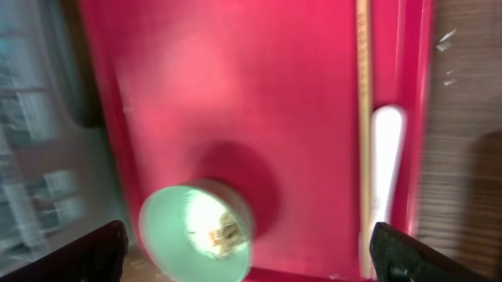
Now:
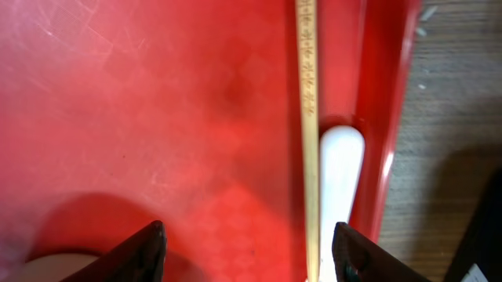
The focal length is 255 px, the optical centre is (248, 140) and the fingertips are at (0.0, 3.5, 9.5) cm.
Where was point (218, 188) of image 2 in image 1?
[302, 147]
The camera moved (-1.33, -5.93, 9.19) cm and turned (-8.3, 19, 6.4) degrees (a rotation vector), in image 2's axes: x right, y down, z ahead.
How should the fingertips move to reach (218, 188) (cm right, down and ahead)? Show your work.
Match in image 1: (302, 147)
Lens distortion: small
With the camera's turn undone = (302, 147) rotated by (8.3, -19, -6.4) degrees = (215, 109)
Shift in y = 109 - 188 = -79 px
Pixels from centre = 109 - 140 = -31 px
Depth = (focal length · move down - pixels from centre · move ahead) / shift = (255 · (-5.93) - (-31) · 9.19) / (-79) = (-1512.15 - (-284.89)) / (-79) = -1227.26 / (-79) = 15.5 cm
Right of the camera = (x - centre x) · depth / focal length = (218 - 248) · 15.5 / 255 = -1.8 cm
Down from the camera = (y - centre y) · depth / focal length = (188 - 140) · 15.5 / 255 = 2.9 cm
From the fingertips = (right, down, depth) - fingertips = (-1.8, 2.9, 15.5) - (0.0, 3.5, 9.5) = (-1.8, -0.6, 6.0) cm
Between the fingers? no
